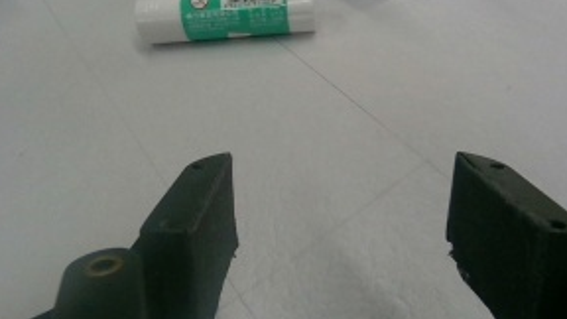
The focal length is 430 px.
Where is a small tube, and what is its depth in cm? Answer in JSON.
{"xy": [195, 16], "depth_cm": 22.5}
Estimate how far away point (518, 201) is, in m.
0.076
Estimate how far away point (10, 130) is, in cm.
21.4
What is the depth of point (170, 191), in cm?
8.4
